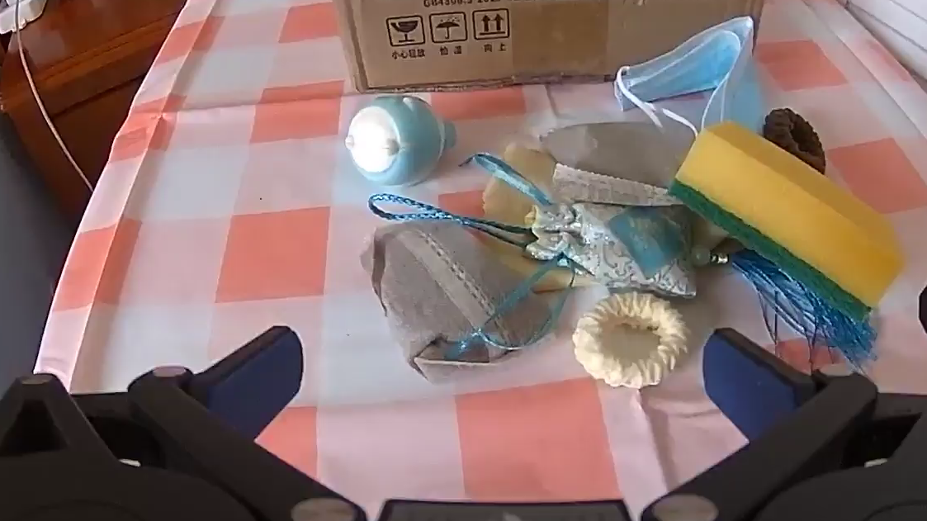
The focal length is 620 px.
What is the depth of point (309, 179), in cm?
32.2
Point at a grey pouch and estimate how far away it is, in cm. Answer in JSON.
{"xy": [439, 286], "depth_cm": 24.2}
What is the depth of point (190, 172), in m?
0.33
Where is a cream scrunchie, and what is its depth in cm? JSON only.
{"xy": [618, 361], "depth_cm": 22.4}
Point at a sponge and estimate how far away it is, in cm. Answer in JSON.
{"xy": [733, 178], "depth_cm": 22.9}
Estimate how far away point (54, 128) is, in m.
0.54
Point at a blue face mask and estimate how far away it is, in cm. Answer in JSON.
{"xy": [715, 59], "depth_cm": 33.4}
